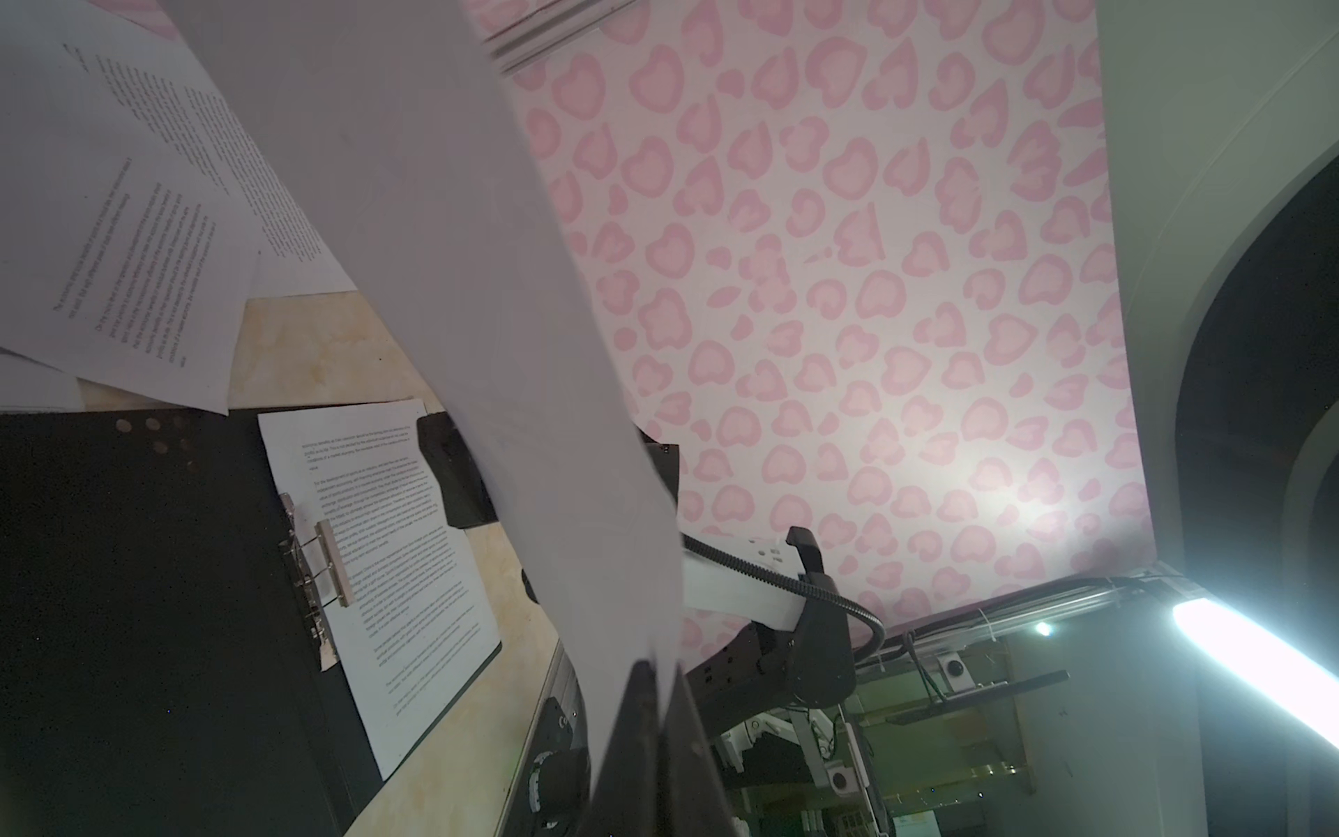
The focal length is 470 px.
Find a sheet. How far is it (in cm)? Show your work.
Position in the image: (415, 632)
Edge pixels: (337, 407), (439, 715)
Size in the image = √((439 − 337)² + (715 − 407)²) = 324 px
True size ≈ 29.8 cm
Depth = focal length × true size / size in the image = 470 × 29.8 / 324 = 43.2 cm
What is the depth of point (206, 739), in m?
0.284
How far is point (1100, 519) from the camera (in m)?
0.758
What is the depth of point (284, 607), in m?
0.353
